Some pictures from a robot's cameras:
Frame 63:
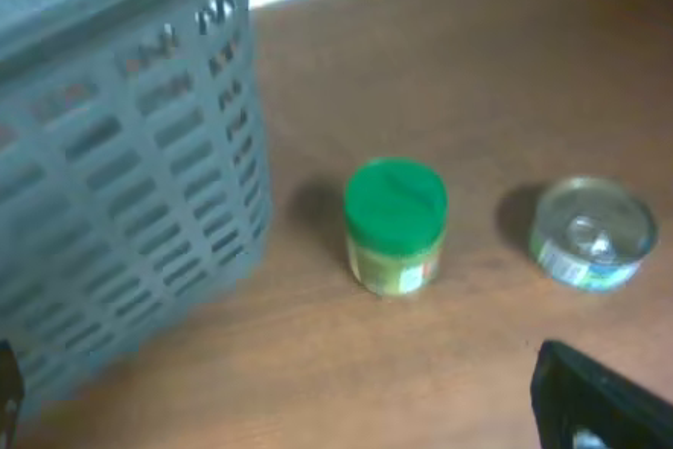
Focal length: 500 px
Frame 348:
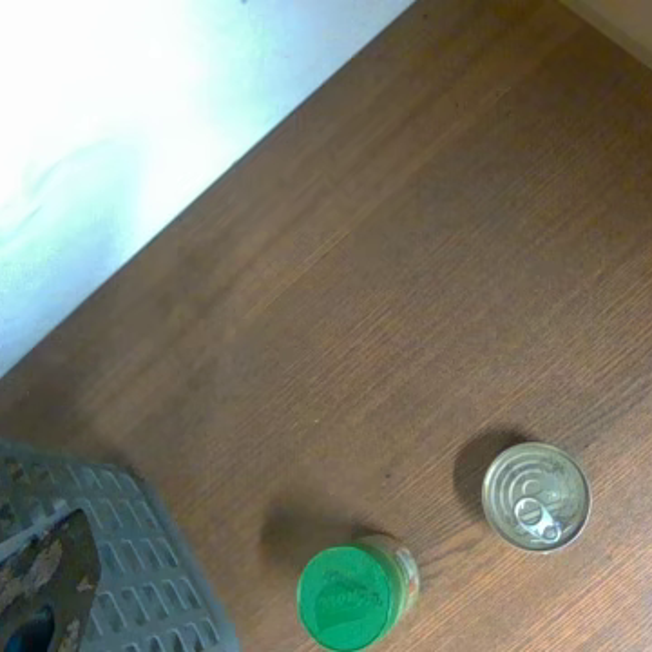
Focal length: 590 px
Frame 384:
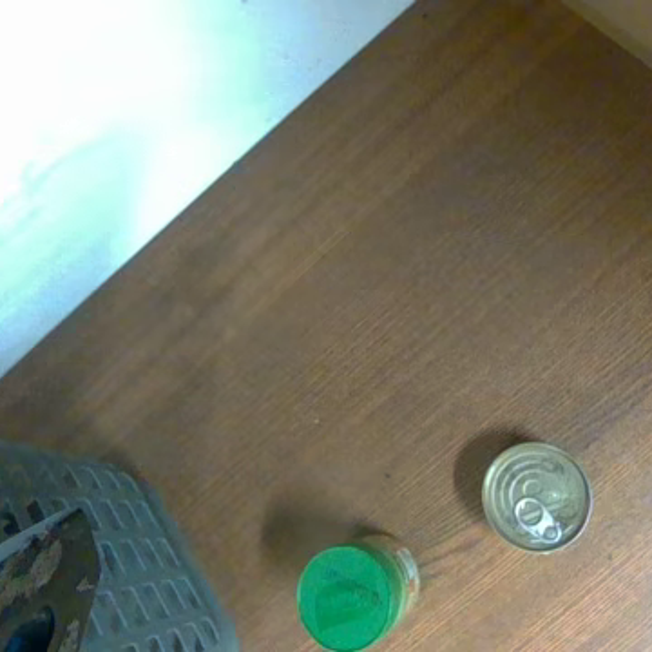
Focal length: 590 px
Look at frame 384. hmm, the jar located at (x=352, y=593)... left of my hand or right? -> left
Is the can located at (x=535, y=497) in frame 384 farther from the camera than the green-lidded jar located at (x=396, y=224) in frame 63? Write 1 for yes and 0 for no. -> 1
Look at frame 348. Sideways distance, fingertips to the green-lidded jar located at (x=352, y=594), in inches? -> left 1.4
